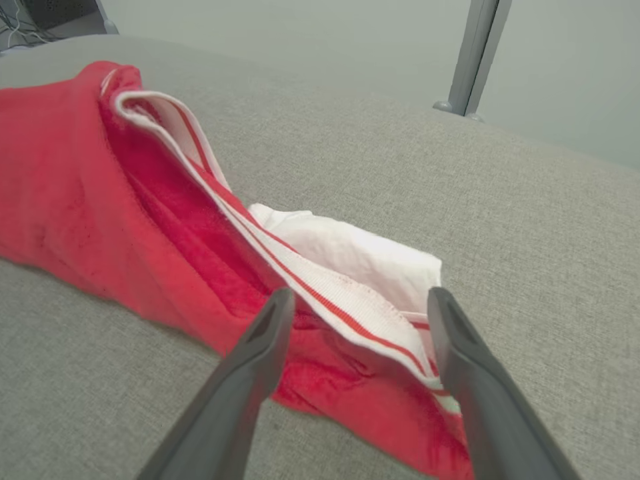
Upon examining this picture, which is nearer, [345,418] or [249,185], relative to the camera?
[345,418]

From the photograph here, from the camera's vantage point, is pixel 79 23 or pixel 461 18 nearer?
pixel 461 18

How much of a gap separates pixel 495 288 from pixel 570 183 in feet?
0.484

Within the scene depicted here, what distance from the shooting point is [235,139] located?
0.277 metres

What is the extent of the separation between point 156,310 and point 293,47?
75.3cm

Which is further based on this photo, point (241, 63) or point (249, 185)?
point (241, 63)

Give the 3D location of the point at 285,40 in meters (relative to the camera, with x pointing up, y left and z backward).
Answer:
(0.433, 0.075, -0.754)

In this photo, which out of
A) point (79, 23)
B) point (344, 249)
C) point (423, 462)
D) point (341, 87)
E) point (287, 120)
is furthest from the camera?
point (79, 23)

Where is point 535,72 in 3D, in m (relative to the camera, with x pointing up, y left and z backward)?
(0.271, -0.344, -0.509)

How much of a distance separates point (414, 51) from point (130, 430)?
69.1 centimetres

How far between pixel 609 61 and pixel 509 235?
469 millimetres

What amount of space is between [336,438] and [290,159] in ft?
0.631

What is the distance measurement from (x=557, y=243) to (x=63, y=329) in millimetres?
281

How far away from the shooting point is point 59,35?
64.14 inches

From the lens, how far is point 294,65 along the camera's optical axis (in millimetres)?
775

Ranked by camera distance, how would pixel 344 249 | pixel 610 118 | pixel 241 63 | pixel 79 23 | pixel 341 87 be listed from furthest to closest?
pixel 79 23 > pixel 610 118 > pixel 241 63 > pixel 341 87 > pixel 344 249

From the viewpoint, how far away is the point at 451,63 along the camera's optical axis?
59.1 centimetres

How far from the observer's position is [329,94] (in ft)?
1.165

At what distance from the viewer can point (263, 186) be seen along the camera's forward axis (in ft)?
0.763

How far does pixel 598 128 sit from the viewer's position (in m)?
0.498

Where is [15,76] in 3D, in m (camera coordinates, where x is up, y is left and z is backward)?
(0.187, 0.348, -0.407)

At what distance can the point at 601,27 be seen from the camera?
1.413ft

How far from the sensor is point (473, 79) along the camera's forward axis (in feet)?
1.925
